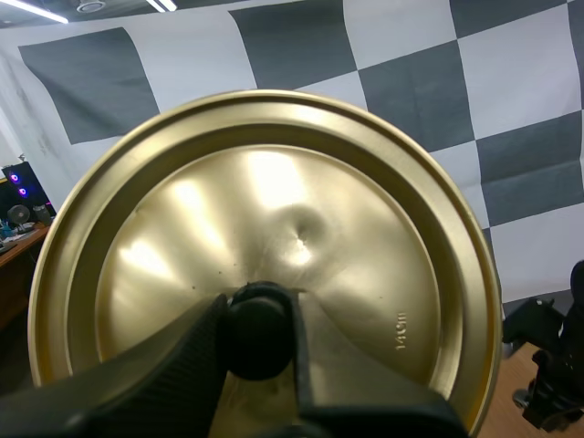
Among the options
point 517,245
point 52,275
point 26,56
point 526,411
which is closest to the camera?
point 52,275

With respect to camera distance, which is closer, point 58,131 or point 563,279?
point 58,131

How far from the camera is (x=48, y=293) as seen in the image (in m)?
0.14

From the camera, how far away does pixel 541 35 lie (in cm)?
52.6

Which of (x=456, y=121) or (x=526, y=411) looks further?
(x=456, y=121)

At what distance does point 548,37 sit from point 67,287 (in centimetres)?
67.4

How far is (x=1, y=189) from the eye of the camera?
3.35 metres

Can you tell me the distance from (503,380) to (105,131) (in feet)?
2.53

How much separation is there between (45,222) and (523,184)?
12.775ft

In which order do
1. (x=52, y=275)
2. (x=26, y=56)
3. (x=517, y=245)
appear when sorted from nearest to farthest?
(x=52, y=275) < (x=26, y=56) < (x=517, y=245)

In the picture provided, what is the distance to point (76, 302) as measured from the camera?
0.475ft

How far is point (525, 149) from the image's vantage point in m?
0.57

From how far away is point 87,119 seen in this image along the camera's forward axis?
0.55m

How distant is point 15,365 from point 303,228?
3116 mm

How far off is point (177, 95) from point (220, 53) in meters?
0.09

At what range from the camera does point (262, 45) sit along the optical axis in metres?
0.54

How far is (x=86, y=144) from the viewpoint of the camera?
0.56 metres

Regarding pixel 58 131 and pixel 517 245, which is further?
pixel 517 245

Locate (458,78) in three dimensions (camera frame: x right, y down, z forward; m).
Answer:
(0.250, -0.218, 0.550)

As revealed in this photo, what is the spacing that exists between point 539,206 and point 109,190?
2.186ft

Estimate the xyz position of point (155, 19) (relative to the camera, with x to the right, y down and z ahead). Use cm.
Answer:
(-21.1, -29.4, 51.9)

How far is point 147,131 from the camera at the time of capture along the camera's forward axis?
14.6cm

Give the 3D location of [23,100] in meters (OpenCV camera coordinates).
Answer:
(-0.406, -0.173, 0.518)
